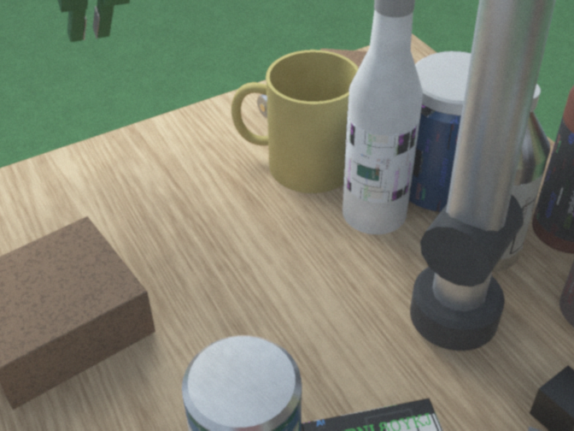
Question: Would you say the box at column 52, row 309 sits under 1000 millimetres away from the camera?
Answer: Yep

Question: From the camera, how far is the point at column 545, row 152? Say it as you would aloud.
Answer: Six hundred fourteen millimetres

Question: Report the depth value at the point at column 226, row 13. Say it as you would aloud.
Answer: Two thousand two hundred sixty-four millimetres

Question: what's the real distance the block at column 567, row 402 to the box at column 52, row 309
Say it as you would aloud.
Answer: Three hundred eighty-three millimetres

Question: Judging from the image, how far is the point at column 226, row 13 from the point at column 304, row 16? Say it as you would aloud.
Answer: Two hundred twenty-six millimetres

